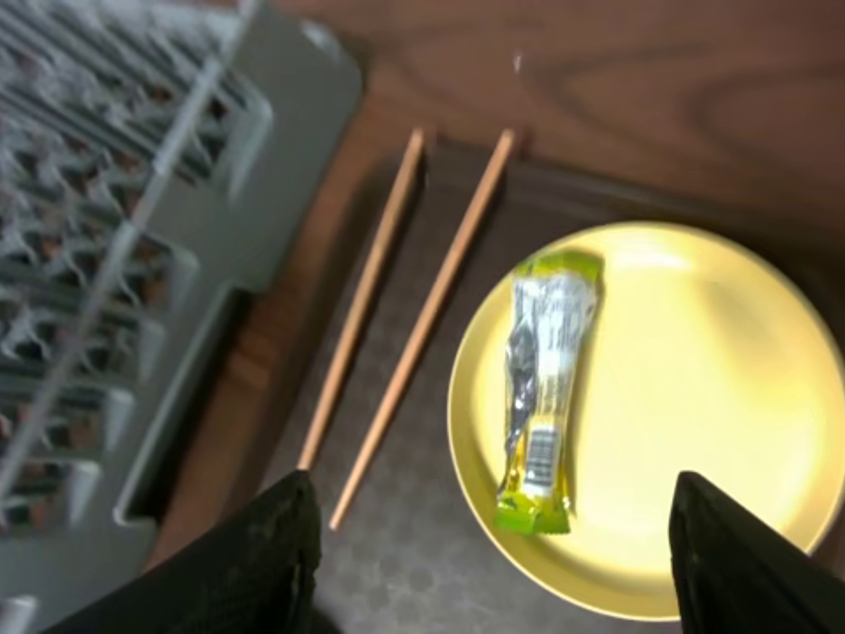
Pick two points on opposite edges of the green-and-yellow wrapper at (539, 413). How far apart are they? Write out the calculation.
Real size ~ 13.9 cm
Edges: (525, 533), (560, 252)
Apparent size = sqrt((560 - 525)**2 + (533 - 252)**2) = 283 px
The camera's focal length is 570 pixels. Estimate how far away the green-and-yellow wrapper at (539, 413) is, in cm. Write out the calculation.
Depth = focal length * real size / apparent size = 570 * 13.9 / 283 = 28.0 cm
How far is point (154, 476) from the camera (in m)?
0.335
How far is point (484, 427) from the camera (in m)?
0.301
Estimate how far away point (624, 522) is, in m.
0.275
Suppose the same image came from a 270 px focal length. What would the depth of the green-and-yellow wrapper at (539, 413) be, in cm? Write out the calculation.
Depth = focal length * real size / apparent size = 270 * 13.9 / 283 = 13.3 cm
